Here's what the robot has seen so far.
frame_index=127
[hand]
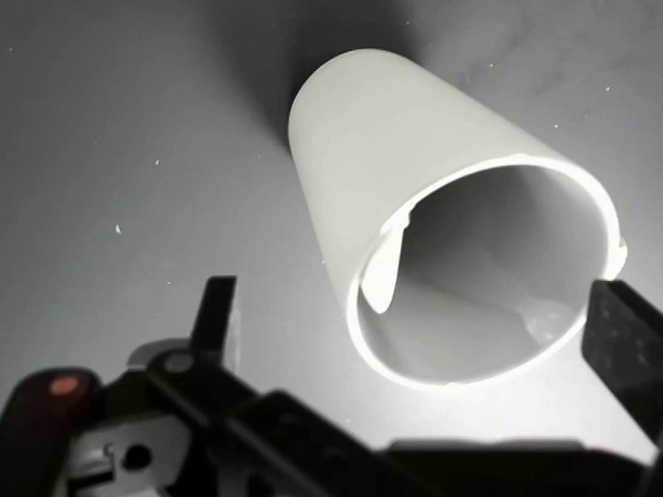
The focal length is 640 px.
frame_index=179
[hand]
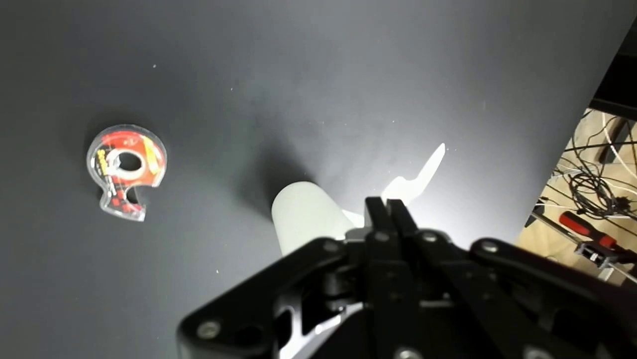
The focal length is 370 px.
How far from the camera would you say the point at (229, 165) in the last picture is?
I'd say 38.7 cm.
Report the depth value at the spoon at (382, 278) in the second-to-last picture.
About 18.6 cm.
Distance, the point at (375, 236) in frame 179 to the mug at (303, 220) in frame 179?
That's roughly 22.8 cm.
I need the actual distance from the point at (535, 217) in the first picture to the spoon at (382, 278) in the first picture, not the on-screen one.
It's about 7.1 cm.
